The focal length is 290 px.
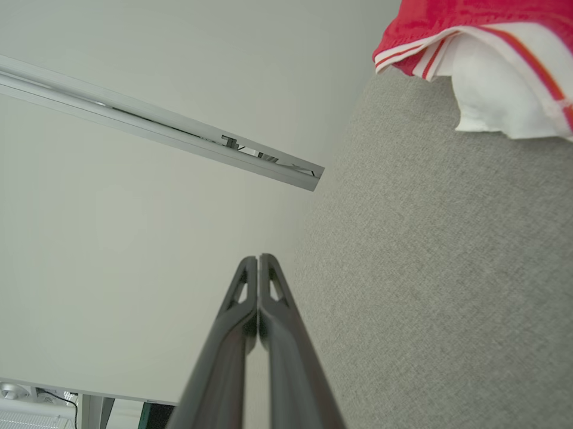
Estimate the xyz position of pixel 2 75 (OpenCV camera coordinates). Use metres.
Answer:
(-0.556, -0.277, 0.527)

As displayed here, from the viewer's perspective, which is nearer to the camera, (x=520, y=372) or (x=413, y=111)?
(x=520, y=372)

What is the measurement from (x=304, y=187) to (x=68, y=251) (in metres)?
0.626

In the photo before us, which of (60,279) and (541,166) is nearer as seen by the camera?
(541,166)

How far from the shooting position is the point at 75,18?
531mm

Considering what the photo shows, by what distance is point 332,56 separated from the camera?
2.092 feet

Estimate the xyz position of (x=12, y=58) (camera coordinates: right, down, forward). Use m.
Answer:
(-0.534, -0.310, 0.530)

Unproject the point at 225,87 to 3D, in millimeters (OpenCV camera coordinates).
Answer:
(-130, -266, 628)

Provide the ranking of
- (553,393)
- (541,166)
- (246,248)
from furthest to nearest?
(246,248)
(541,166)
(553,393)

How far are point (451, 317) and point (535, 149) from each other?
0.303 feet

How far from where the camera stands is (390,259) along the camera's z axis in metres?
0.216

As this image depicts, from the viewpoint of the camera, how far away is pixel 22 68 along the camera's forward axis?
53.1 centimetres

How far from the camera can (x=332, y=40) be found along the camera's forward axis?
0.626 m

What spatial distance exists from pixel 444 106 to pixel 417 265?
114 millimetres

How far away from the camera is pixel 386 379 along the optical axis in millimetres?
183

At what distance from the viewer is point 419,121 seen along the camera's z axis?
24.2 centimetres

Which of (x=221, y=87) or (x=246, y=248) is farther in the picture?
(x=246, y=248)

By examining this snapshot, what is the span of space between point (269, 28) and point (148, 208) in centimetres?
47.1

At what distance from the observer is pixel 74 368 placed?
83.8 cm

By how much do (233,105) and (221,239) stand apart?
1.062 feet

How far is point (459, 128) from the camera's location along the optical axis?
0.656 ft

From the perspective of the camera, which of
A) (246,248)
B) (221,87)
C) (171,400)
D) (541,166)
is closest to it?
(541,166)

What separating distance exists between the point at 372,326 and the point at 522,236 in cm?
10.5
